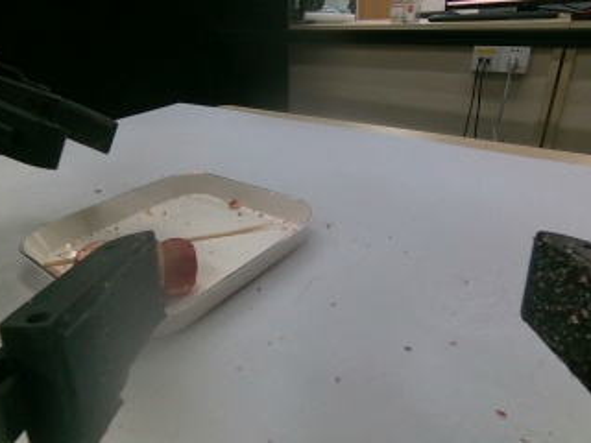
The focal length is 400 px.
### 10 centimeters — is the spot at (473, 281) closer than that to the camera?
No

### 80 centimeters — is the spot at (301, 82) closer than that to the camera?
No

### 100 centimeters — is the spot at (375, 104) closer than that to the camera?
No

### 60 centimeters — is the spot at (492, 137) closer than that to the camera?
No

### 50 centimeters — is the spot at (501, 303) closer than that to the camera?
Yes

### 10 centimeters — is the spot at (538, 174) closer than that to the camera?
No

